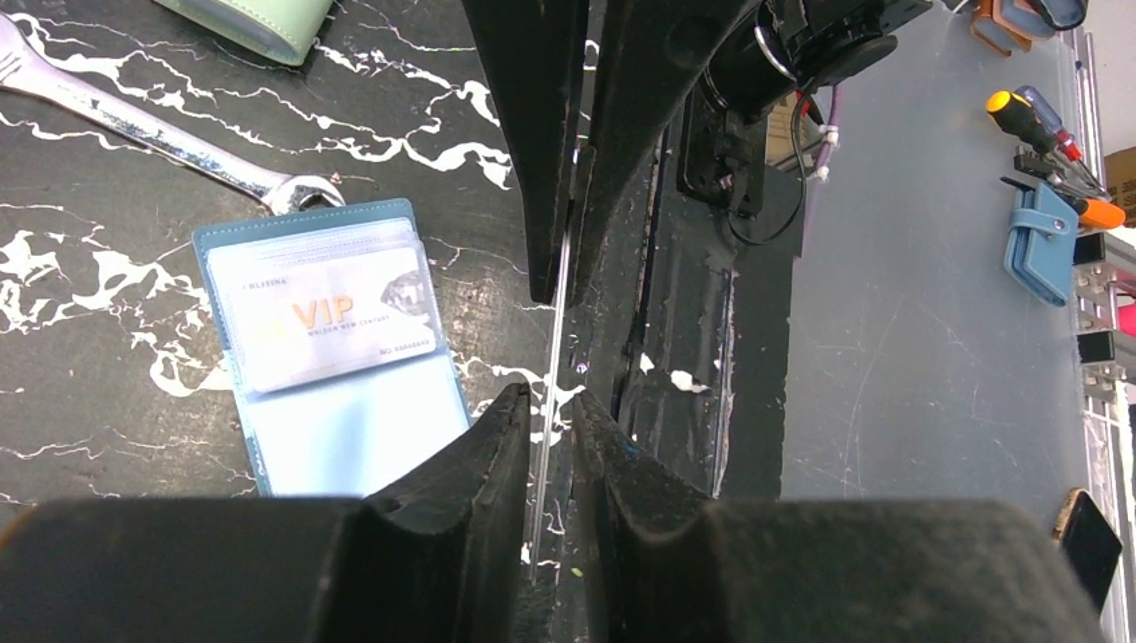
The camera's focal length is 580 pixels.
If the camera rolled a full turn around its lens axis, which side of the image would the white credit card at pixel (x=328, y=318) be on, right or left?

left

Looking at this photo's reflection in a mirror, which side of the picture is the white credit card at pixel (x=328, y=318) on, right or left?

right

